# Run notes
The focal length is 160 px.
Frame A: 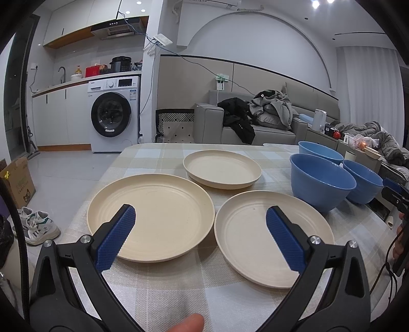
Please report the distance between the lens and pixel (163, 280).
Roughly 15.2 cm.

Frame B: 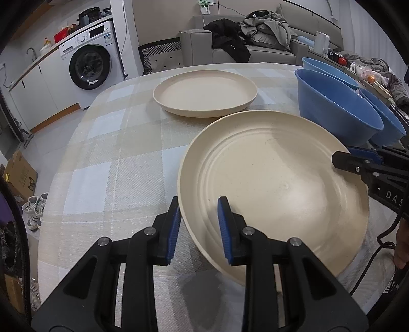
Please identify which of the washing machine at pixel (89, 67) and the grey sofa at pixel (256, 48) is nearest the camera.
the washing machine

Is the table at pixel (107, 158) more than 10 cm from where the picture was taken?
yes

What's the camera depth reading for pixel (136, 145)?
The depth is 24.2 cm.

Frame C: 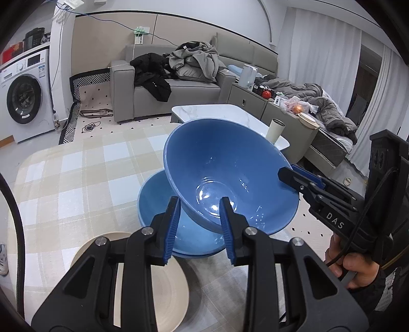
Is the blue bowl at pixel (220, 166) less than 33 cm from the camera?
yes

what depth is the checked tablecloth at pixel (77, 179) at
42.5 cm, roughly.

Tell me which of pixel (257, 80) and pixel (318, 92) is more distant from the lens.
Pixel (257, 80).

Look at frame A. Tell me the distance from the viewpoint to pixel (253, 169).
47.0 cm, roughly.

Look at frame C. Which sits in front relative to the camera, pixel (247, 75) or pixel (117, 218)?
I'd say pixel (117, 218).

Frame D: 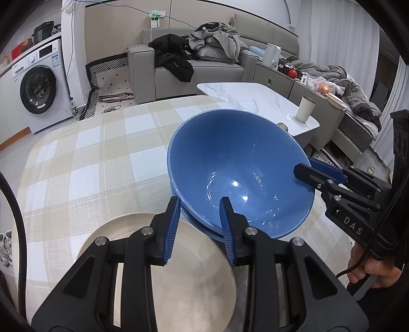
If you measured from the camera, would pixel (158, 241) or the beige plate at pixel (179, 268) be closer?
Pretty sure it's pixel (158, 241).

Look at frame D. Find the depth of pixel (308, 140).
The depth is 112.3 cm.

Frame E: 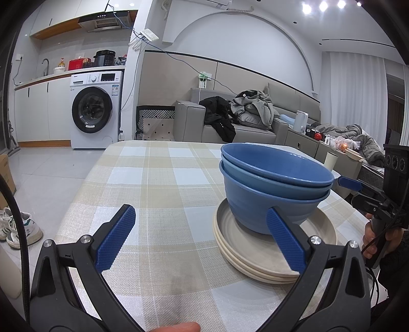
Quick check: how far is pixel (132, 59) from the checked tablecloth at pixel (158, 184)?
Just about 197.6 cm.

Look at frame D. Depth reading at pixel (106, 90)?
Roughly 216.7 cm.

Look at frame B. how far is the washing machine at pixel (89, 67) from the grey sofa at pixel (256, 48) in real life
About 215.3 cm, straight-line.

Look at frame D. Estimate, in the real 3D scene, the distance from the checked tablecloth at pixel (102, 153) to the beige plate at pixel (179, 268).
36.2 cm

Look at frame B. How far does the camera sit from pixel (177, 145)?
The camera is 23.7 cm from pixel (177, 145).

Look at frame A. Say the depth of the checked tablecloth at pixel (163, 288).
I'd say 14.1 cm.

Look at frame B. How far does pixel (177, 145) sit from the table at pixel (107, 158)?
It comes to 12.1 cm.

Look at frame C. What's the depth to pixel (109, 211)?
Pixel (109, 211) sits about 38.3 cm away.

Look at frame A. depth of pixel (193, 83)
Somewhere near 226.9 cm.

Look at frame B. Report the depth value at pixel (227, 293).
Around 10.4 cm.

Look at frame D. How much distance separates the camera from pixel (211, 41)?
Roughly 180.2 cm.

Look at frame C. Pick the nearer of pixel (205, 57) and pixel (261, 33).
The closer one is pixel (205, 57).

